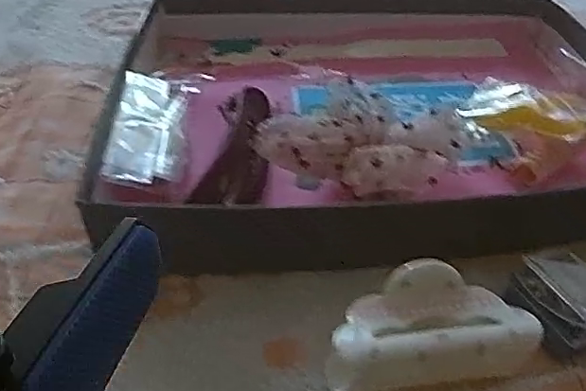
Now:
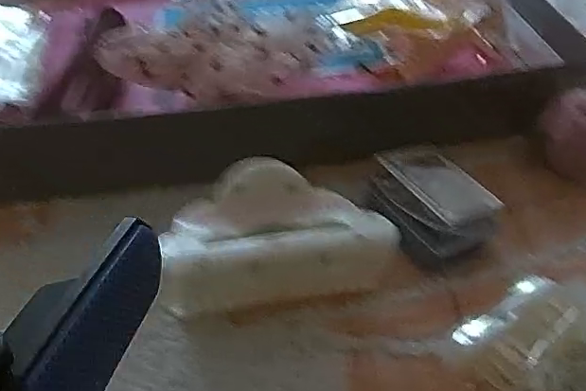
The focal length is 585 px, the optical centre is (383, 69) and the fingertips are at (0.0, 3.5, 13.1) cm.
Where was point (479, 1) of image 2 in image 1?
out of view
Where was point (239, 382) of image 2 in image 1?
out of view
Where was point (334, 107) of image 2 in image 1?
[482, 208]
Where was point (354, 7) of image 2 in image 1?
[487, 103]
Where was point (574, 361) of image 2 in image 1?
out of view
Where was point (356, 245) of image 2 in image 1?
[508, 339]
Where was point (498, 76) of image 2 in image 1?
out of view
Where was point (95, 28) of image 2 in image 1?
[241, 108]
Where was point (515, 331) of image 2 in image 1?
out of view
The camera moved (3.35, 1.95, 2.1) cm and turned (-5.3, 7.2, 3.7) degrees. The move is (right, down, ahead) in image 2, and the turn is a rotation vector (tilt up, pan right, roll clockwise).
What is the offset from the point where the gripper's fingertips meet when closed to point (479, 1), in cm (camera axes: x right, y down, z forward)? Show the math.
Same point in image 1: out of view, so can't triangulate
Depth ≈ 32.3 cm
Right of the camera = (x - centre x) · depth / focal length = (479 - 383) · 32.3 / 585 = 5.3 cm
Down from the camera = (y - centre y) · depth / focal length = (1 - 69) · 32.3 / 585 = -3.8 cm
Offset = (right, down, depth) - fingertips = (5.3, -3.8, 32.3) - (0.0, 3.5, 13.1) = (5.3, -7.3, 19.2) cm
Between the fingers? no
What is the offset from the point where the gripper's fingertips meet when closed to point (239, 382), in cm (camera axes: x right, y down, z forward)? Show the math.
Same point in image 1: out of view, so can't triangulate
Depth ≈ 15.3 cm
Right of the camera ≈ -4.3 cm
Down from the camera ≈ 9.4 cm
Offset = (right, down, depth) - fingertips = (-4.3, 9.4, 15.3) - (0.0, 3.5, 13.1) = (-4.3, 5.9, 2.2) cm
Between the fingers? no
